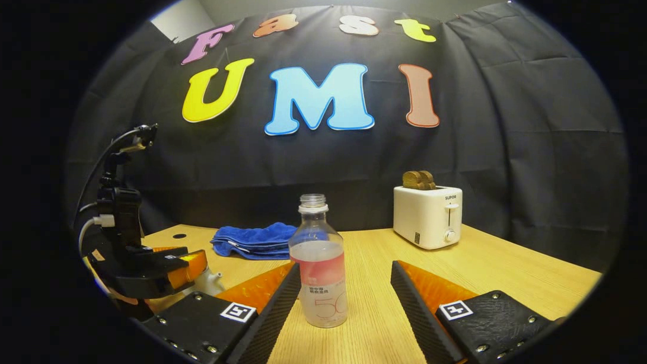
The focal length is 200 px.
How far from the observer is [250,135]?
2.032 ft

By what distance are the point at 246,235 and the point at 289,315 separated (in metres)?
0.32

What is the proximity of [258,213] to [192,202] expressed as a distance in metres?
0.32

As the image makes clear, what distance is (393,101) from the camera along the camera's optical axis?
23.04 inches

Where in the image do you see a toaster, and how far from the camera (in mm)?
(427, 217), 378 mm

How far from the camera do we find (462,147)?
567 mm

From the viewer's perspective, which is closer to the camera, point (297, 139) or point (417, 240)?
point (417, 240)

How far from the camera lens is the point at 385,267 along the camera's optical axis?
0.34 m

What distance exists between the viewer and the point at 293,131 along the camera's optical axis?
1.984 feet

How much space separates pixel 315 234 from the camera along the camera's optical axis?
0.18 metres

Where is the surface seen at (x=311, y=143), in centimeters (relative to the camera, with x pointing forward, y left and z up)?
(60.4, 4.2, 14.1)

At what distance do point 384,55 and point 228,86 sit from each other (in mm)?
649

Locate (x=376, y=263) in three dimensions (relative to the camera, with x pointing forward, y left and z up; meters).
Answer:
(0.357, -0.108, -0.195)

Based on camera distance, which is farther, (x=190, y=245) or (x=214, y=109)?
(x=214, y=109)

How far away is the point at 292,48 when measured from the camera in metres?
0.61

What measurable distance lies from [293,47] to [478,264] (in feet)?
3.31

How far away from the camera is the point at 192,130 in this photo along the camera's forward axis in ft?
2.07

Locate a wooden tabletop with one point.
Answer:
(497,268)
